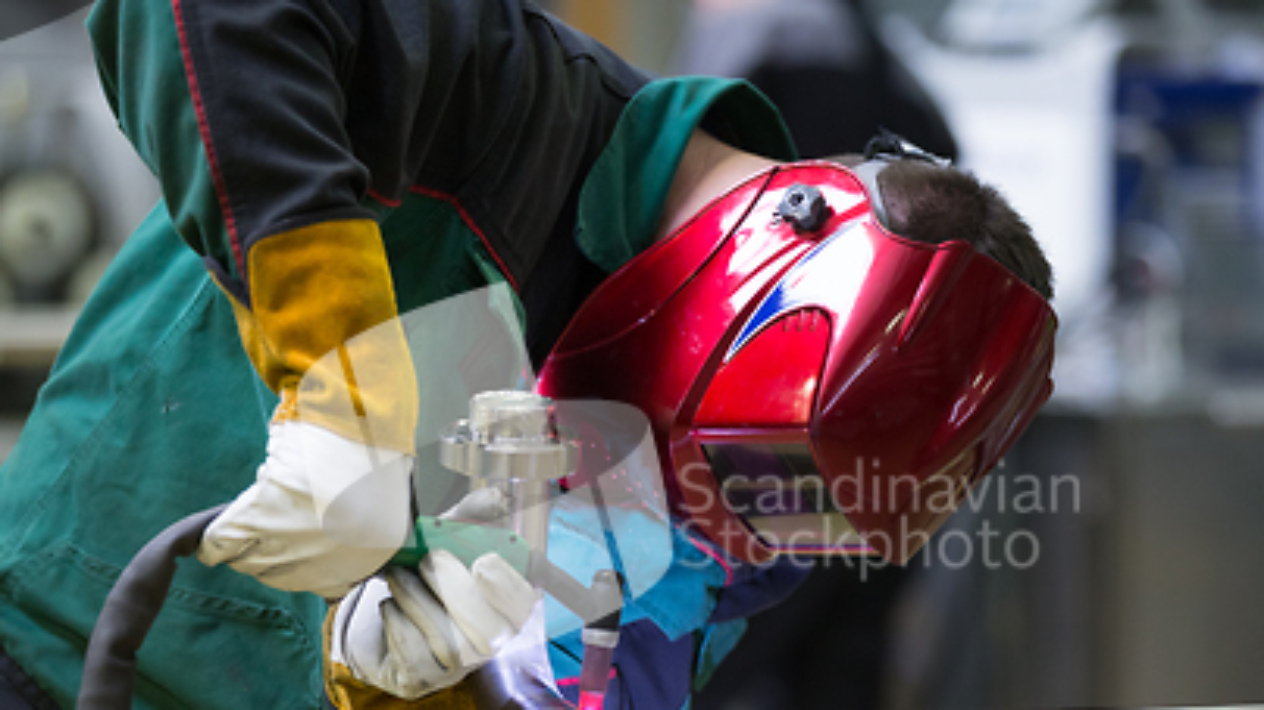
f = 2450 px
Estimate the camera's range to the spot at pixel (886, 189).
A: 1.54 m
B: 4.59 m
C: 3.19 m
D: 2.22 m
Answer: A
Along the viewing direction, how far away is the red welding helmet?
A: 3.30 m
B: 1.51 m
Answer: B
Can you tell me whether the spot at pixel (364, 492) or the spot at pixel (95, 508) is closer to the camera?
A: the spot at pixel (95, 508)
B: the spot at pixel (364, 492)
Answer: B
From the camera, how far is the white glove seen at (314, 514)?
A: 0.74 m
B: 1.37 m
Answer: B
Tell me if the spot at pixel (786, 473) is beyond 0.7 m from the camera.
A: Yes
B: No
Answer: A
What is the direct line distance between the red welding helmet seen at (815, 367) and the white glove seen at (314, 514)?
A: 0.21 m
B: 0.33 m
Answer: B
